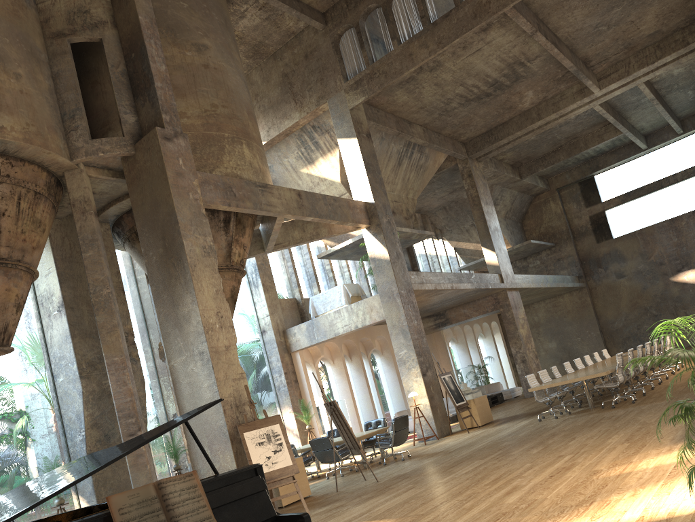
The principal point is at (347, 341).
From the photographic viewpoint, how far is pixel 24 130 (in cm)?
889

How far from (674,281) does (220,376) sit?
23719mm

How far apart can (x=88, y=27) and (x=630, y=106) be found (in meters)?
19.5

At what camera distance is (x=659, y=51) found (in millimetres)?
17561

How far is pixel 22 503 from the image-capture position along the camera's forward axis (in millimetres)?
2254

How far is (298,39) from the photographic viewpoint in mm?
16424

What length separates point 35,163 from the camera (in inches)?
372

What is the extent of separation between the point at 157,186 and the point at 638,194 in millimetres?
23859

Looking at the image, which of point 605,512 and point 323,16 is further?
point 323,16

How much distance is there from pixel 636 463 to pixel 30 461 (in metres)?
45.1

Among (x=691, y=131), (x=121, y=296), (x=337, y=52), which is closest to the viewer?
(x=121, y=296)

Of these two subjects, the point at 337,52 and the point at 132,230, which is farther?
the point at 337,52

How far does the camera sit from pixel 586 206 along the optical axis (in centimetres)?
2815

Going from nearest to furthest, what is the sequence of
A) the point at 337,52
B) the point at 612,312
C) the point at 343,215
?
the point at 343,215 → the point at 337,52 → the point at 612,312

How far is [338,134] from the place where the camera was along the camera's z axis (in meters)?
15.9

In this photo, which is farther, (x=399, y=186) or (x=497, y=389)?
(x=497, y=389)

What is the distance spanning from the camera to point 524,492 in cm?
660

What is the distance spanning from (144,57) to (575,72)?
12.4 metres

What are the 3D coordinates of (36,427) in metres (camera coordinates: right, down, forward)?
(-22.65, 6.22, 43.50)

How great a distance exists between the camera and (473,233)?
91.0 ft

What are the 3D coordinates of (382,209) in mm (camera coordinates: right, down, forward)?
(910, -3434, 15529)

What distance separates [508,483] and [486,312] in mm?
14794

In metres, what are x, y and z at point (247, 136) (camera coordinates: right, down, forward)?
(-2.14, -4.38, 12.77)
